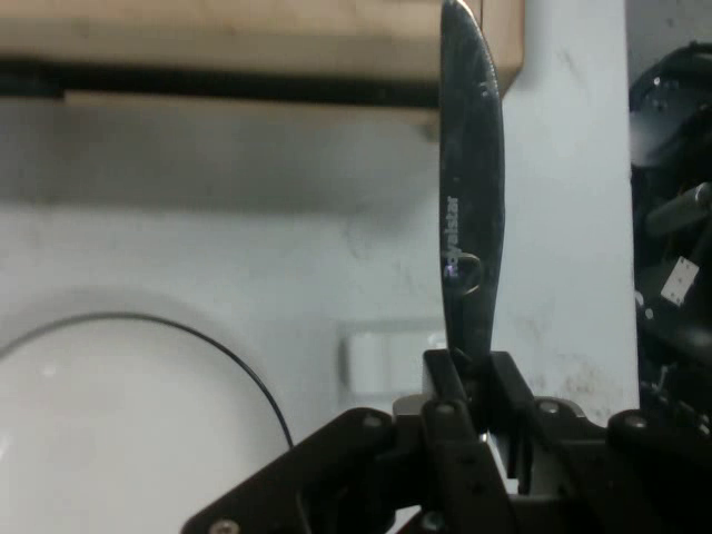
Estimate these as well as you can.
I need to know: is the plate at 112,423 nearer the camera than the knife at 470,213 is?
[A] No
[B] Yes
A
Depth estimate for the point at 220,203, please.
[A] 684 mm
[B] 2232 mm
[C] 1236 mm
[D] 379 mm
D
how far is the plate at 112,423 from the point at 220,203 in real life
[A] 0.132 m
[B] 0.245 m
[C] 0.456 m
A
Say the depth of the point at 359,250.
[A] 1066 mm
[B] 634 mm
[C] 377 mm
C
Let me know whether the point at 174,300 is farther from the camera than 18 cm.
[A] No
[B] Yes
B
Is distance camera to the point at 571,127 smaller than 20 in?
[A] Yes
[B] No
A
